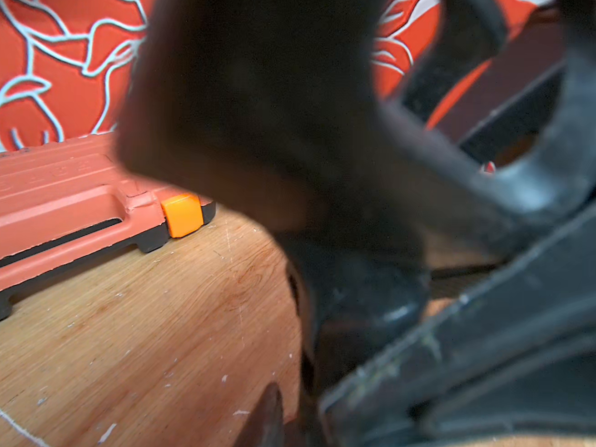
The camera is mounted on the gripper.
The spot at x=94, y=168 and the spot at x=86, y=404 differ in depth, and the closer of them is the spot at x=86, y=404.
The camera's distance to the spot at x=72, y=278 comes out to 29.6 centimeters.
The nearer to the camera, of the spot at x=107, y=48 and the spot at x=14, y=366, is the spot at x=14, y=366.
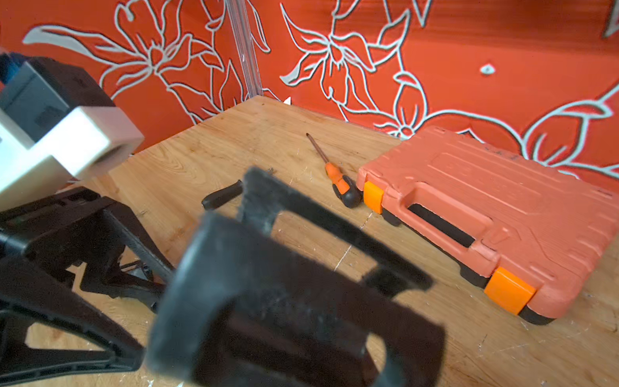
The spot at x=332, y=97 and the spot at x=352, y=19 differ in depth, and the closer of them is the spot at x=352, y=19.
The camera's distance to the spot at x=91, y=51 comes out to 56.7 centimeters.
The nearer to the camera, of the spot at x=159, y=52 and the spot at x=477, y=253, is the spot at x=477, y=253.
